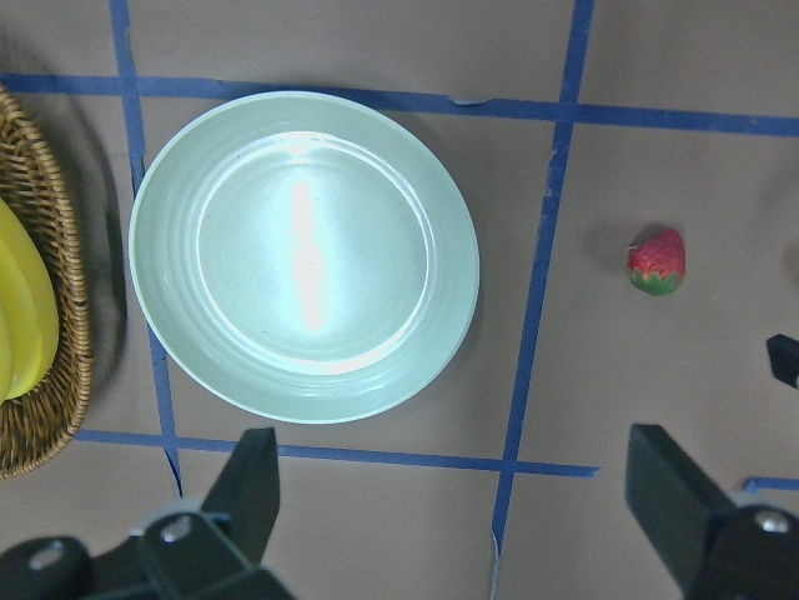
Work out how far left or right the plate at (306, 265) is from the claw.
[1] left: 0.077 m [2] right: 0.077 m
1
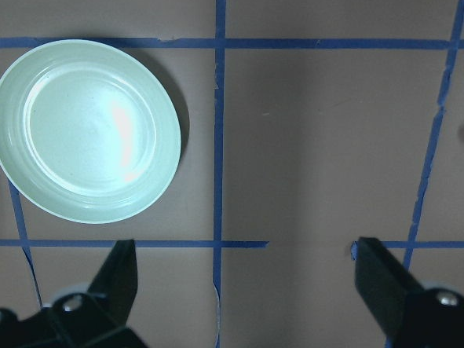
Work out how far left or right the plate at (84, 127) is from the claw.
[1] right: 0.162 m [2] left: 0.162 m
2
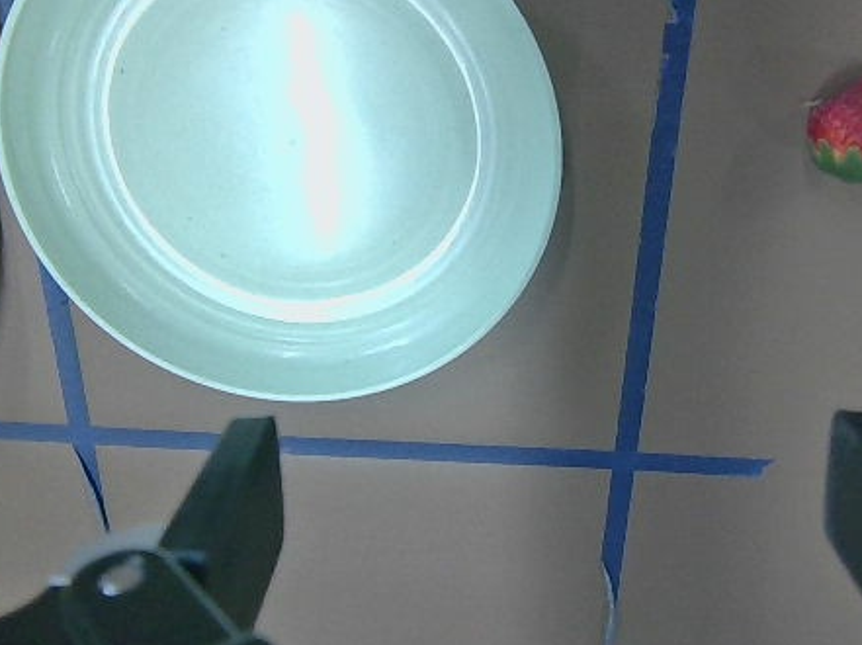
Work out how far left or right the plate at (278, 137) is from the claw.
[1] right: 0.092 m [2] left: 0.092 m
2
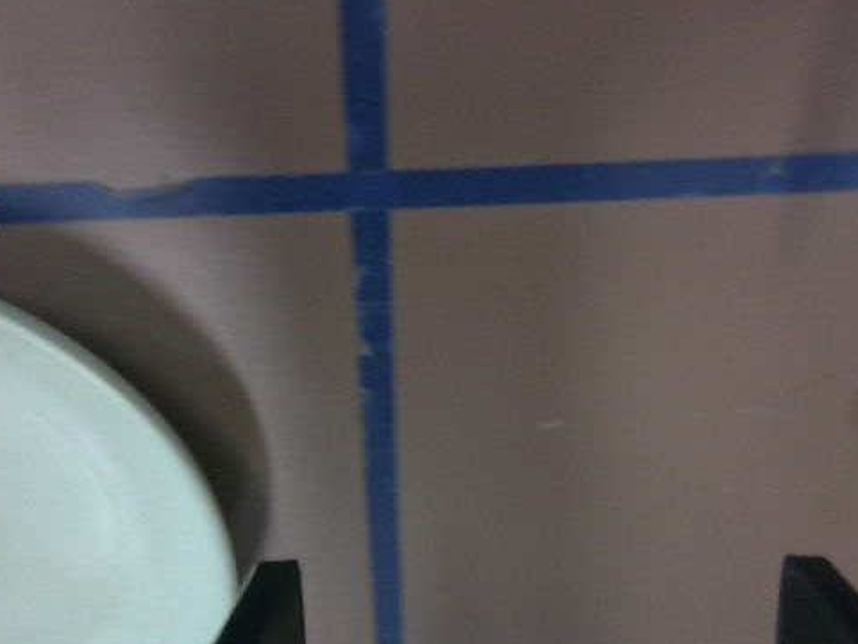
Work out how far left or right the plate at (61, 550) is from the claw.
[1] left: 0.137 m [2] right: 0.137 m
1
